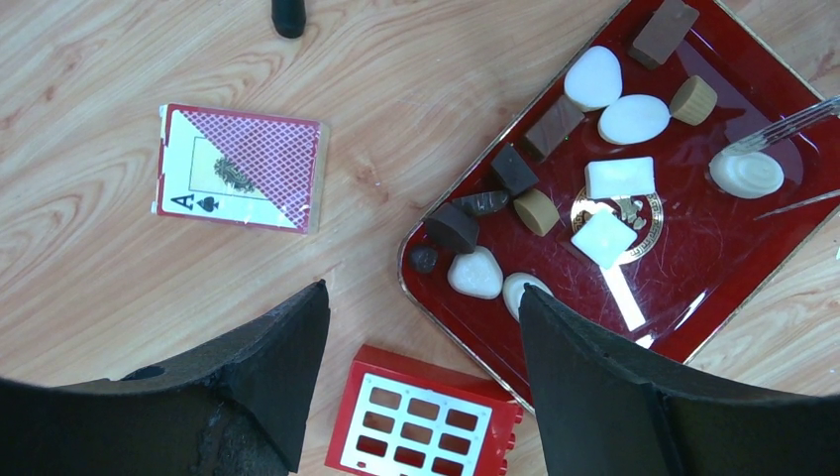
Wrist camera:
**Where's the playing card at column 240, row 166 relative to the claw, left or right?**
left

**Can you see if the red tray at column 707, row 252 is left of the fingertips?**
nope

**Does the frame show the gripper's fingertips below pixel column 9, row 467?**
nope

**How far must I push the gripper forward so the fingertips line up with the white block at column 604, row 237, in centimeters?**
approximately 7.3 centimeters

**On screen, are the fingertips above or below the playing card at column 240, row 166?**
below

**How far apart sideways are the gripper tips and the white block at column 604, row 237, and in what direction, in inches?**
right 4.0 inches

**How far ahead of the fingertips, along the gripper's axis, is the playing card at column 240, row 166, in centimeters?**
approximately 10.7 centimeters

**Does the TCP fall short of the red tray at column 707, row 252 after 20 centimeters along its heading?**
nope

